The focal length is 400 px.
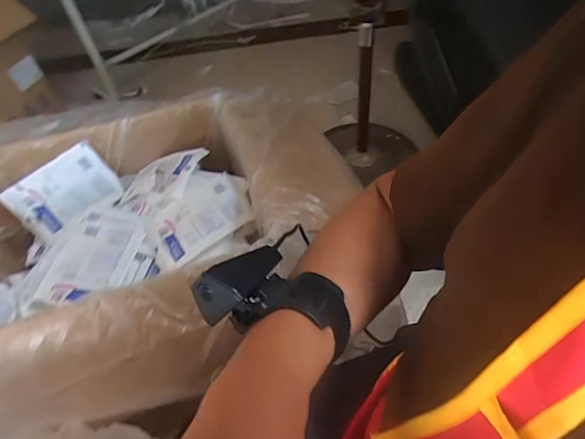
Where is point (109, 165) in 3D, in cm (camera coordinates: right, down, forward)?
(-40.1, -11.9, 91.4)

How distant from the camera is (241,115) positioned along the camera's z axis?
0.801m

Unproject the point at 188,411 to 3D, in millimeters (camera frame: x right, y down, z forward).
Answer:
(-154, 287, 610)

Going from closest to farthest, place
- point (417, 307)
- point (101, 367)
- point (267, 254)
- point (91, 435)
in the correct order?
point (267, 254) < point (91, 435) < point (101, 367) < point (417, 307)

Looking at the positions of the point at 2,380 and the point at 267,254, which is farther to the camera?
the point at 2,380

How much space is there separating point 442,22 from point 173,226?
2.550 ft

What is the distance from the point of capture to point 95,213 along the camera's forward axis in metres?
0.801

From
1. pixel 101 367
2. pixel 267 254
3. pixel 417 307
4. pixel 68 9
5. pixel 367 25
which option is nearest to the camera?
pixel 267 254

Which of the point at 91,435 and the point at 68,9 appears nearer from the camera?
the point at 91,435

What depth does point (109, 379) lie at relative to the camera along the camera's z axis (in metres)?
0.575

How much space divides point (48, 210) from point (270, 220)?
525 millimetres

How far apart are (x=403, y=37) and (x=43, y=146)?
1711 millimetres

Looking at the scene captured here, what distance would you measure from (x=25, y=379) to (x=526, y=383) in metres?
0.590

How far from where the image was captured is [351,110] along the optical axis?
1.979 metres

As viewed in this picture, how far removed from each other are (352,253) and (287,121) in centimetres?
62.6

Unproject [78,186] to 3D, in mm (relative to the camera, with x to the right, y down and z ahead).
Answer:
(-446, -69, 872)

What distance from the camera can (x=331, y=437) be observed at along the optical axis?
53.7cm

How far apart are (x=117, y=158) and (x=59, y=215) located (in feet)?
0.548

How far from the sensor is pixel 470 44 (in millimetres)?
1033

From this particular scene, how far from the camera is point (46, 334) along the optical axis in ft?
1.736

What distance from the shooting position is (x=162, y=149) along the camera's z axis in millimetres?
908

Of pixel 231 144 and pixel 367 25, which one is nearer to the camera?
pixel 231 144

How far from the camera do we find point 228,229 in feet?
2.349
